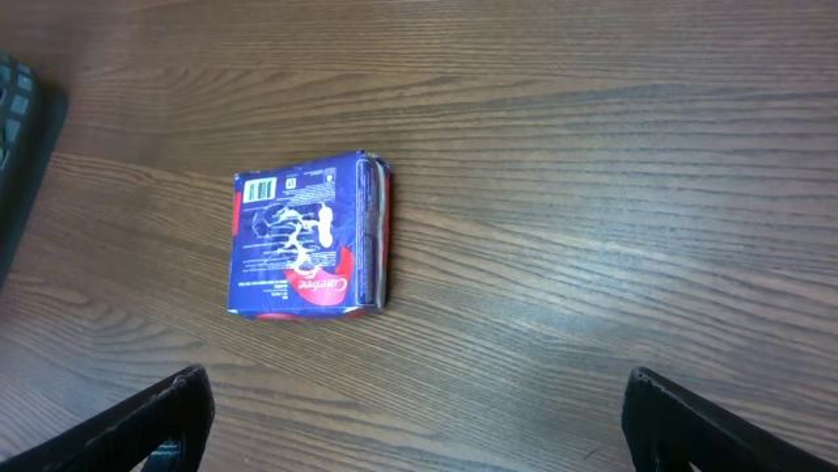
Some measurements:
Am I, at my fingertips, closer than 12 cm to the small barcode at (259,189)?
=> No.
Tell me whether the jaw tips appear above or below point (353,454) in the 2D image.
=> In the 2D image, the jaw tips are above point (353,454).
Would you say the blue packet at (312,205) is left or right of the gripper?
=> Left!
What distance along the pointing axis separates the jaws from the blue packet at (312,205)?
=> Still 22.8 cm.
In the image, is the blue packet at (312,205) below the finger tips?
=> No.
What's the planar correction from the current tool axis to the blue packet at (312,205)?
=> To center the blue packet at (312,205) on the tool axis, the gripper moves 7.9 cm to the left and 4.2 cm down.
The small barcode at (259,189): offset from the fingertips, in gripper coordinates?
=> Go 12.8 cm to the left, 3.9 cm down and 25.5 cm forward.
